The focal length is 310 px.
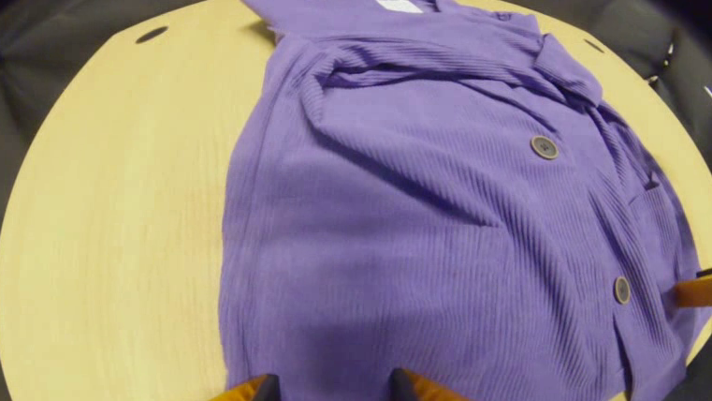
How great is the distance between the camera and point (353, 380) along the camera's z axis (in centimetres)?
12.1

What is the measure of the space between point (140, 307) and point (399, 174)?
0.587ft

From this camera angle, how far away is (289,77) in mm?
195

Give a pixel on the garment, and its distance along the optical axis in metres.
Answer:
(428, 229), 0.156 metres

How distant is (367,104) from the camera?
20.5 centimetres

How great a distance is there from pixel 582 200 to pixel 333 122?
18.1 cm

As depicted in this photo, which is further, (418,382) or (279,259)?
(279,259)

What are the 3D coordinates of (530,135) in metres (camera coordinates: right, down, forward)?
(0.132, -0.062, 0.197)

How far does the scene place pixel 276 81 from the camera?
193mm

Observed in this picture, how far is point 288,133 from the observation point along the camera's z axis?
0.587ft

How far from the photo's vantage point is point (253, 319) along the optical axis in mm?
135

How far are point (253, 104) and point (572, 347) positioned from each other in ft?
0.965

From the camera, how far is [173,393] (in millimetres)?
110

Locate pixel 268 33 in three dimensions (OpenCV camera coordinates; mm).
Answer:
(-94, -231, 293)

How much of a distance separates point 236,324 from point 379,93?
0.200m

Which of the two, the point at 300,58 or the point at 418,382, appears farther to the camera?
the point at 300,58

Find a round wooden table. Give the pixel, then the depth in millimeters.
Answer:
(109,229), 160 millimeters

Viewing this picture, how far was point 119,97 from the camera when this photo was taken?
243 mm

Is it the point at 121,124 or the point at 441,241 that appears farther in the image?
the point at 121,124
